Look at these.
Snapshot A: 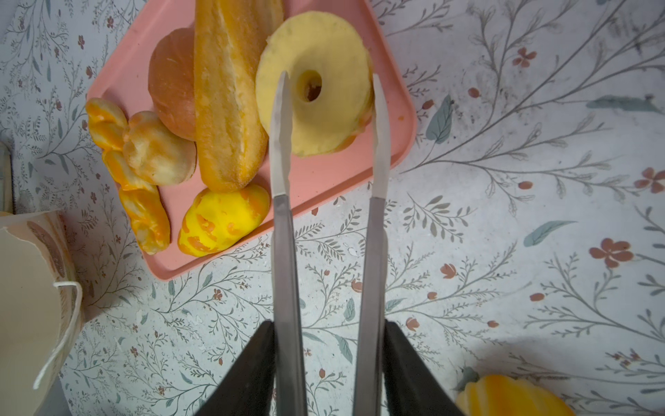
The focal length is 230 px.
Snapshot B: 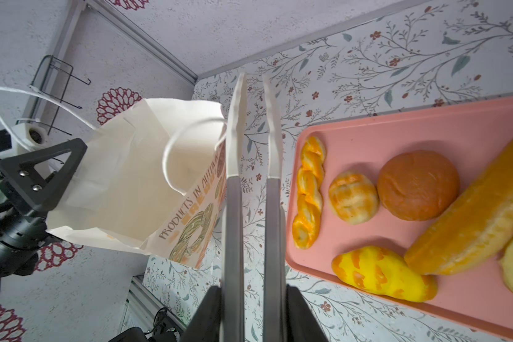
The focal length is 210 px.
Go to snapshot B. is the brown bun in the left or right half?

Right.

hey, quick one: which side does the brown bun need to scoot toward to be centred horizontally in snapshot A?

Right.

